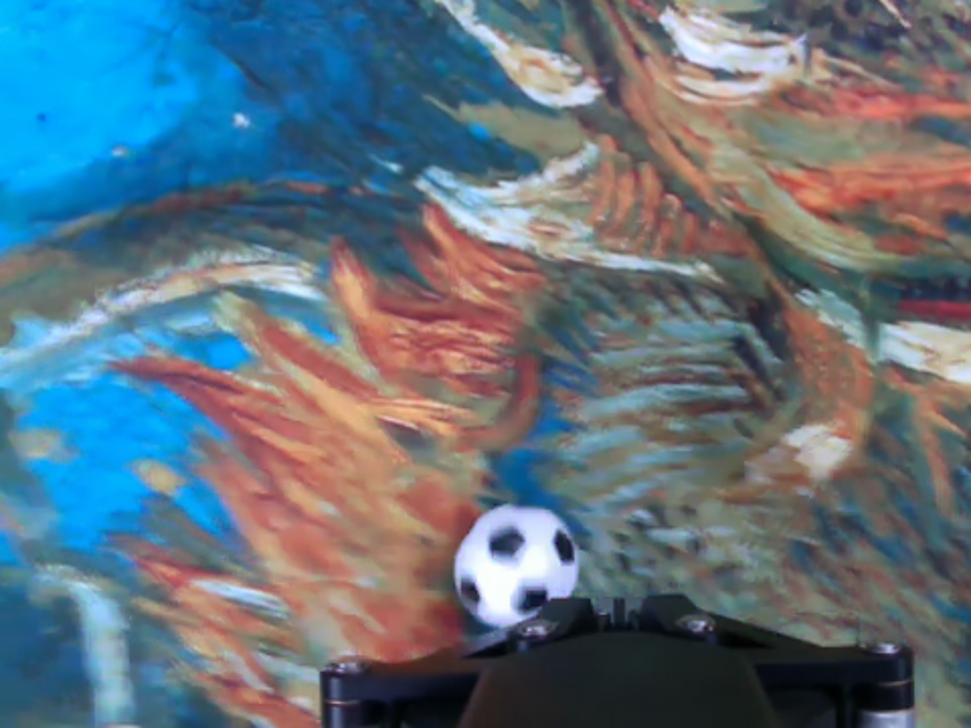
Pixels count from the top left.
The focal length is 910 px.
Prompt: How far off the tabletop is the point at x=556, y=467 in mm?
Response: 0

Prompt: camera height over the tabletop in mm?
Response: 280

